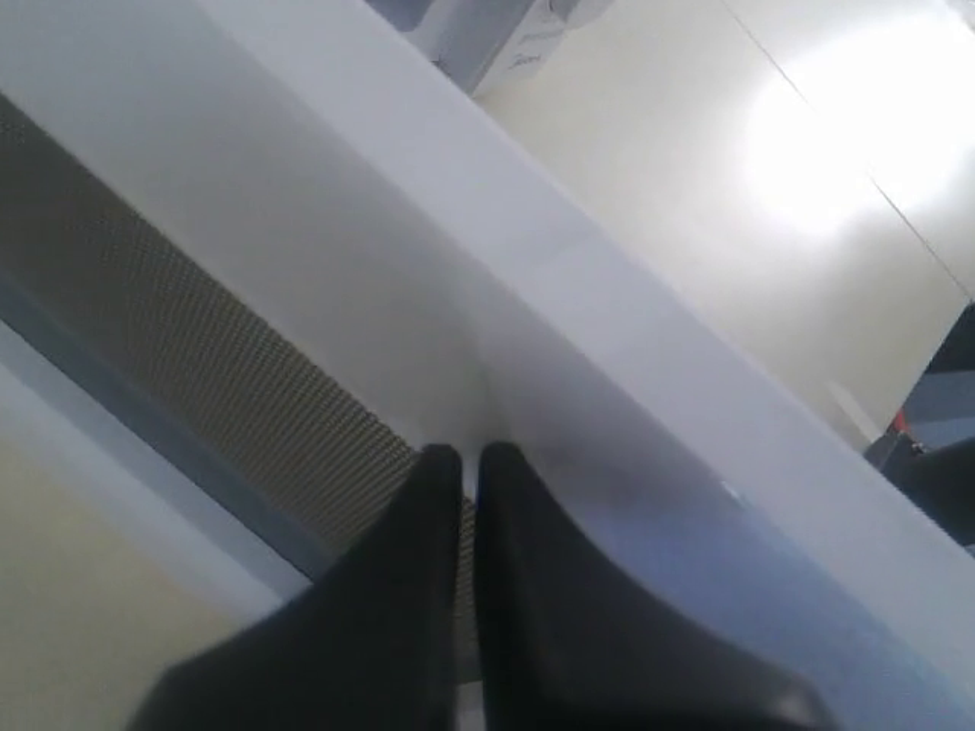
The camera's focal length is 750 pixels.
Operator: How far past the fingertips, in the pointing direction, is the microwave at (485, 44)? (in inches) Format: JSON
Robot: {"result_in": 14.0}
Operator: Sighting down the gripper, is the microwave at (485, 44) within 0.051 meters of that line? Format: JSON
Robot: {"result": false}
